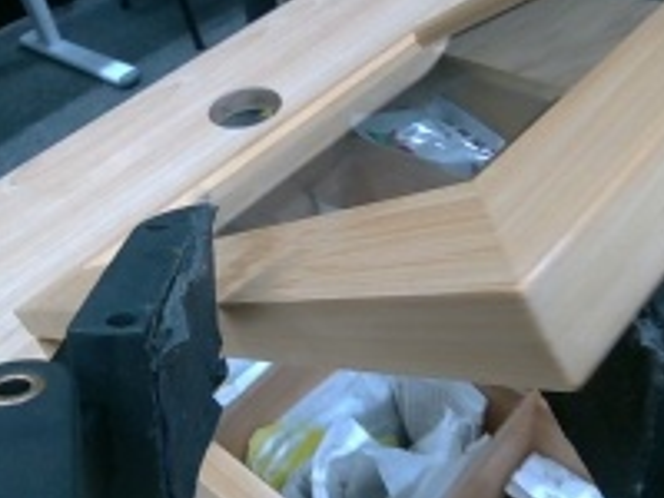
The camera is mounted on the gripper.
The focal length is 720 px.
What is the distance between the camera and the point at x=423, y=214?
About 4.2 inches.

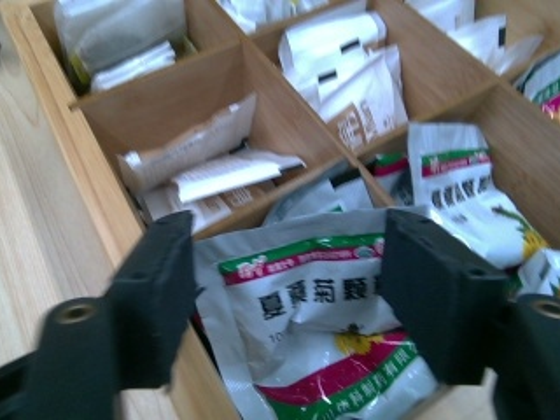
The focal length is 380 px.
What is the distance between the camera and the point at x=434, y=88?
About 6.6 inches.

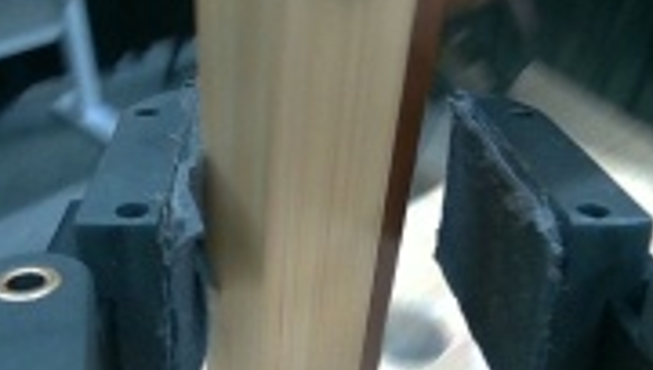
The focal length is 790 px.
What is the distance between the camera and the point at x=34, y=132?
About 81.1 inches.

